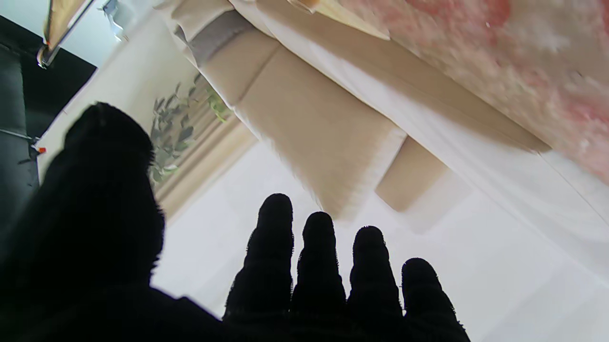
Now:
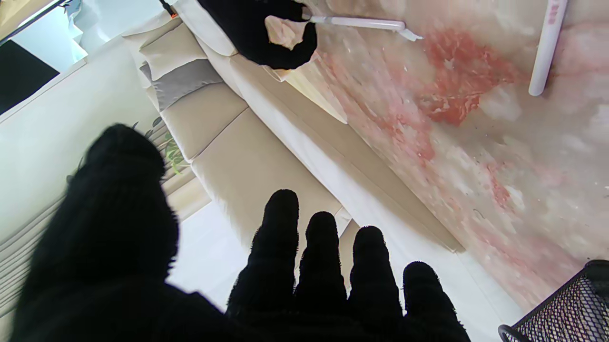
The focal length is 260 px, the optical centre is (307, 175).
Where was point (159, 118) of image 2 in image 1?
[198, 75]
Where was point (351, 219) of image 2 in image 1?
[406, 136]
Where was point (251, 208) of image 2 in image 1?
[298, 142]
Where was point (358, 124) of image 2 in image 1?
[403, 30]
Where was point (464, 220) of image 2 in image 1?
[551, 99]
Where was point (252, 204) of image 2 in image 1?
[299, 138]
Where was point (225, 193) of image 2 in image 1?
[270, 131]
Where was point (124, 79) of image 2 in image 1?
[162, 47]
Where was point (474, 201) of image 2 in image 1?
[568, 56]
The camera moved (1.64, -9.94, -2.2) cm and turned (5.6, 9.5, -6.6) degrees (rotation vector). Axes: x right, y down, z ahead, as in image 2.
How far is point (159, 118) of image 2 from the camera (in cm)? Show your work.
Same point in image 1: (198, 75)
Lens distortion: small
With the camera's turn undone = (198, 75) rotated by (-5.6, -9.5, 6.6) degrees = (160, 81)
Disparity in y = 81 - 118 = -37 px
Pixels from centre = 81 - 175 = -94 px
Depth = (focal length × move down - pixels from centre × move ahead) / disparity = (260 × (-9.94) - (-94) × (-2.2)) / (-37) = (-2584.4 - 206.8) / (-37) = -2791.2 / (-37) = 75.4 cm
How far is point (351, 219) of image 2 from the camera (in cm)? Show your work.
Same point in image 1: (406, 136)
Lens distortion: small
With the camera's turn undone = (406, 136) rotated by (-5.6, -9.5, 6.6) degrees = (361, 171)
Disparity in y = 171 - 219 = -48 px
Pixels from centre = 171 - 175 = -4 px
Depth = (focal length × move down - pixels from centre × move ahead) / disparity = (260 × (-9.94) - (-4) × (-2.2)) / (-48) = (-2584.4 - 8.8) / (-48) = -2593.2 / (-48) = 54.0 cm
